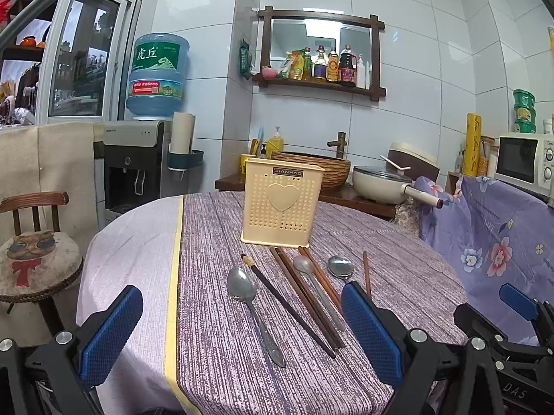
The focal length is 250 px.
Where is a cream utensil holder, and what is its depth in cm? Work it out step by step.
Location: (282, 191)
Edge pixels: (245, 200), (315, 207)
Size in pixels = √((315 − 245)² + (207 − 200)²) = 70 px
Physical size ≈ 12.9 cm
Distance from the camera = focal length × physical size / size in pixels = 250 × 12.9 / 70 = 46.1 cm
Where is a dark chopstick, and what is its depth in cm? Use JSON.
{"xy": [246, 260], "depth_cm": 39.1}
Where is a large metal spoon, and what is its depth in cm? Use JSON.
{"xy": [302, 263], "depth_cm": 37.1}
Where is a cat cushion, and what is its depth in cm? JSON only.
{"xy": [35, 265], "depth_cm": 43.6}
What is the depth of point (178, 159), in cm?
93.3
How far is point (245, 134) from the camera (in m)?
1.365
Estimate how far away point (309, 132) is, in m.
1.321
